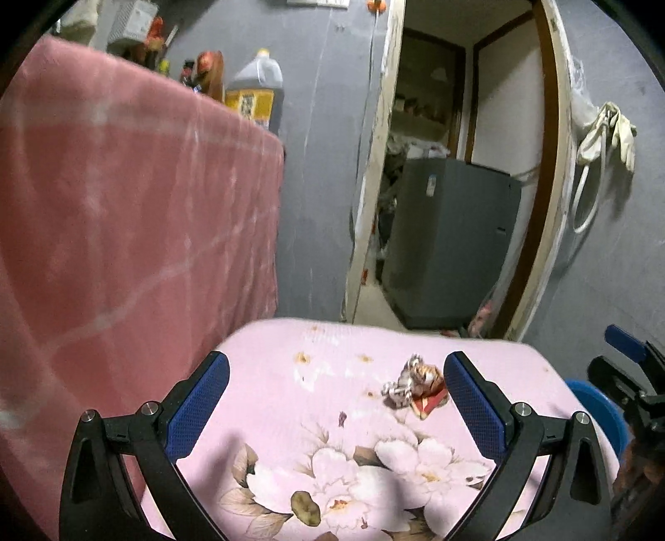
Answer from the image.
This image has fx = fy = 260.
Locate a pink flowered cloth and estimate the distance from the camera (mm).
(332,416), 186 mm
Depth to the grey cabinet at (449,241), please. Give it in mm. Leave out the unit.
1048
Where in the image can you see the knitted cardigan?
No knitted cardigan in view
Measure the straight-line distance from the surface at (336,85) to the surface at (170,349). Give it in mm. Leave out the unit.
649
